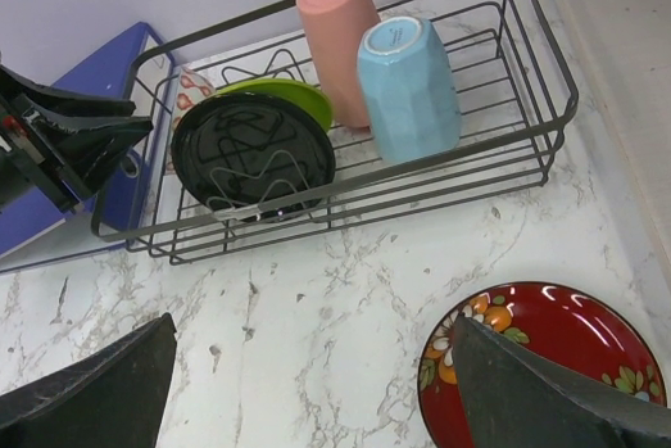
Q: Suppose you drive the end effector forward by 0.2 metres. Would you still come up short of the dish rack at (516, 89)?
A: Yes.
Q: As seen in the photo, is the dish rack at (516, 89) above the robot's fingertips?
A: Yes.
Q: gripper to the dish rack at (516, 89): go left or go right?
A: Right.
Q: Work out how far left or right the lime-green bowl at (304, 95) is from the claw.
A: 0.008 metres left.
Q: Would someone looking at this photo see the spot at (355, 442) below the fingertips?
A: Yes.
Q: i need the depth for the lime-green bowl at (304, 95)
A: 0.441 metres.
